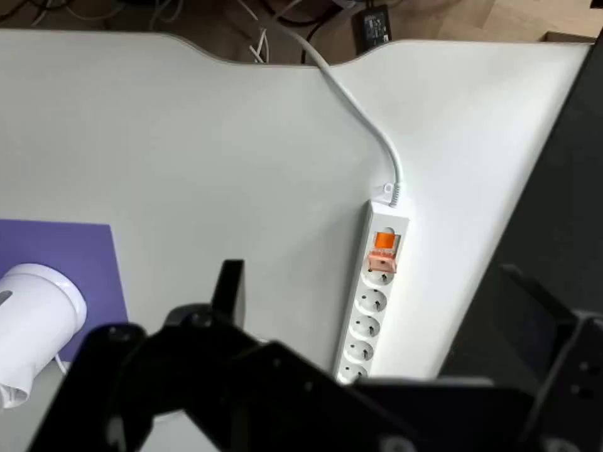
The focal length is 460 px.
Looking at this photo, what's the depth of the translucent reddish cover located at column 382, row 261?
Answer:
568 millimetres from the camera.
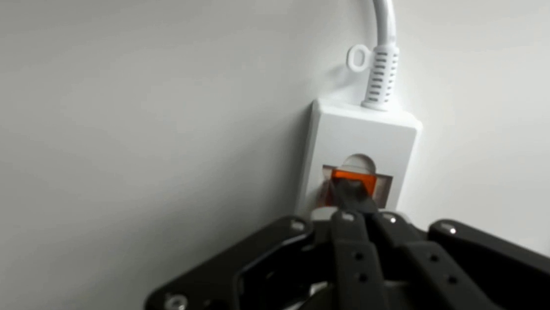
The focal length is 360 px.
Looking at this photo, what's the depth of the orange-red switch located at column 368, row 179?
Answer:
168 millimetres from the camera.
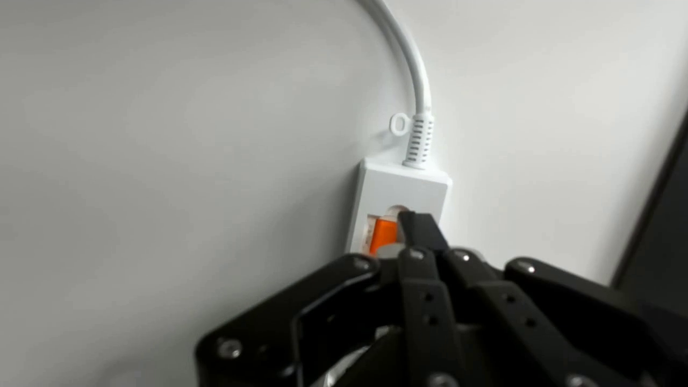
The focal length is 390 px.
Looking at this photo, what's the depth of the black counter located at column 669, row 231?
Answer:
237 millimetres from the camera.
